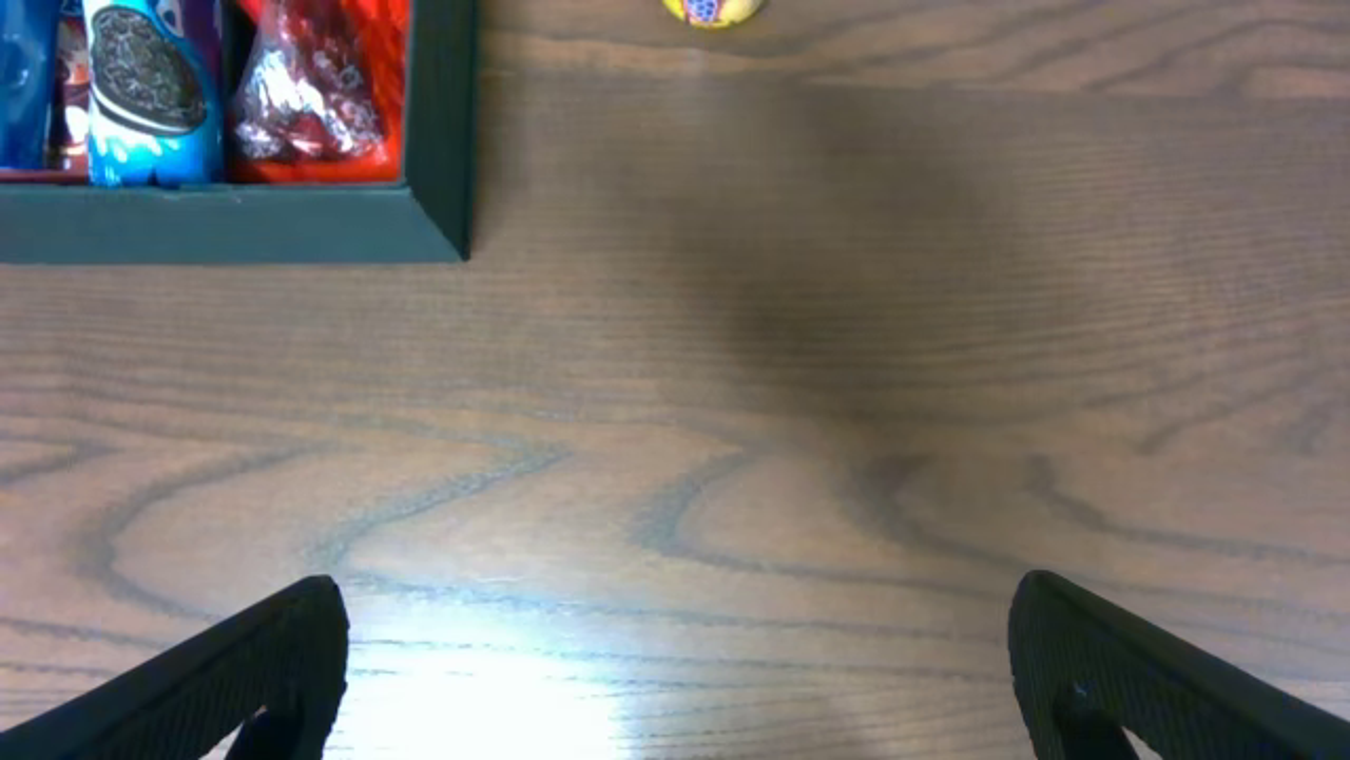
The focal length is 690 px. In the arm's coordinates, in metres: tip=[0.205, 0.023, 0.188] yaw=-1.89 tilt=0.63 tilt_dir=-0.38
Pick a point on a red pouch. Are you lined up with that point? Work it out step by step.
Red pouch: at (317, 112)
Where the gripper would land if lowered straight down: (651, 555)
Gap right in the picture ≈ -0.137 m
Gap up in the picture ≈ 0.175 m
Picture right, in the arm's axes = (cos(yaw), sin(yaw)) = (cos(-1.89), sin(-1.89)) = (-0.314, -0.949)
Picture up, in the arm's axes = (-sin(yaw), cos(yaw)) = (0.949, -0.314)
Move = gap right × picture right + gap up × picture up = -0.137 × (-0.314, -0.949) + 0.175 × (0.949, -0.314) = (0.209, 0.075) m
Goal = tip + move = (0.205, 0.023) + (0.209, 0.075) = (0.414, 0.098) m
Distance to move = √(0.209² + 0.075²) = 0.222 m
Lined up (within 0.02 m)? 0.222 ≥ 0.02, so no
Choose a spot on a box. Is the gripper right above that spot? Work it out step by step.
Box: at (395, 222)
Where the gripper would land if lowered straight down: (651, 555)
Gap right in the picture ≈ -0.098 m
Gap up in the picture ≈ 0.125 m
Picture right, in the arm's axes = (cos(yaw), sin(yaw)) = (cos(-1.89), sin(-1.89)) = (-0.314, -0.949)
Picture up, in the arm's axes = (-sin(yaw), cos(yaw)) = (0.949, -0.314)
Move = gap right × picture right + gap up × picture up = -0.098 × (-0.314, -0.949) + 0.125 × (0.949, -0.314) = (0.149, 0.054) m
Goal = tip + move = (0.205, 0.023) + (0.149, 0.054) = (0.354, 0.077) m
Distance to move = √(0.149² + 0.054²) = 0.158 m
Lined up (within 0.02 m)? 0.158 ≥ 0.02, so no
